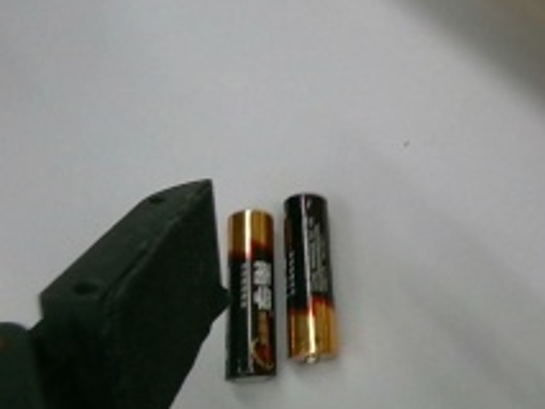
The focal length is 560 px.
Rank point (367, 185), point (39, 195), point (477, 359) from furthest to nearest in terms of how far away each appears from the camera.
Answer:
point (39, 195), point (367, 185), point (477, 359)

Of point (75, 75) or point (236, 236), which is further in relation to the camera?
point (75, 75)

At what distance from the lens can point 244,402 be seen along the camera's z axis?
0.527 feet

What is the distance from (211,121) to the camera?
0.667 feet

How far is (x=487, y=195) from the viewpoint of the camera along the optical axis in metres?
0.172

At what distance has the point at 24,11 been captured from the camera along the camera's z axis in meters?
0.243

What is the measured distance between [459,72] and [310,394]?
0.122m

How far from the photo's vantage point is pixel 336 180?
0.184 metres

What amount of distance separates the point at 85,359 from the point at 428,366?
11.0 cm

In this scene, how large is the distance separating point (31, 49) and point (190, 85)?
68 mm

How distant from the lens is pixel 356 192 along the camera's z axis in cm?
18.1

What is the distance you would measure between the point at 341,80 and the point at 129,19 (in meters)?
0.091

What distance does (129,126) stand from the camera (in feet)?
0.684

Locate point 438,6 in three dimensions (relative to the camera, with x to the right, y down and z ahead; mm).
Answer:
(65, -79, 209)

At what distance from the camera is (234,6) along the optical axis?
226mm

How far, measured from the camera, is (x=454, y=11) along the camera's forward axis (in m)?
0.206

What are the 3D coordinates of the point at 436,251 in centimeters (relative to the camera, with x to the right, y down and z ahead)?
(5.1, 1.5, 16.7)

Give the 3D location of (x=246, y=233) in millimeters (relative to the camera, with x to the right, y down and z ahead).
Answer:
(-7, 8, 169)

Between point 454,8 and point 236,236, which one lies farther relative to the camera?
point 454,8

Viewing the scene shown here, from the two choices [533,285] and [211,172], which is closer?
[533,285]

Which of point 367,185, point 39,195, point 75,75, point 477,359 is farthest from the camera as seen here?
point 75,75

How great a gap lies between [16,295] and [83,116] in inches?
2.58

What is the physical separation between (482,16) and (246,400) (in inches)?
6.31
